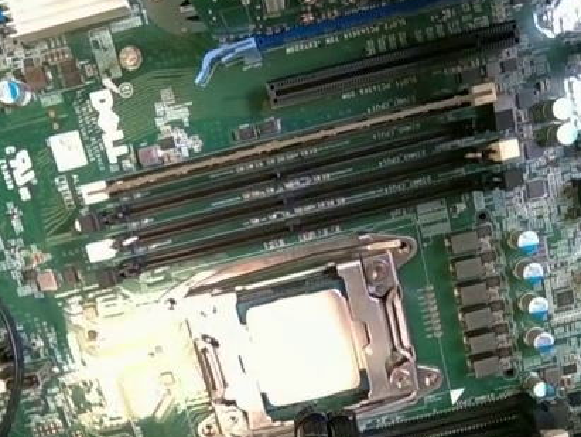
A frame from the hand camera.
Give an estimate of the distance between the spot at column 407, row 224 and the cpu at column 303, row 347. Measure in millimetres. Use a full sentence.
The direct distance between the spot at column 407, row 224 and the cpu at column 303, row 347 works out to 62 millimetres.

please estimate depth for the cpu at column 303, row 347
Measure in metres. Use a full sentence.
In this image, the depth of the cpu at column 303, row 347 is roughly 0.21 metres.

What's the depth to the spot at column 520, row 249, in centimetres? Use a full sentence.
The camera is separated from the spot at column 520, row 249 by 22 centimetres.

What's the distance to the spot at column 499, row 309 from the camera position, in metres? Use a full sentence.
Along the camera's viewing axis, the spot at column 499, row 309 is 0.22 metres out.

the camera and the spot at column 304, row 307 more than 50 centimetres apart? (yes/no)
No.

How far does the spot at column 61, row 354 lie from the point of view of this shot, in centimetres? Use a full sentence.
Seen from the camera, the spot at column 61, row 354 lies at a depth of 22 centimetres.

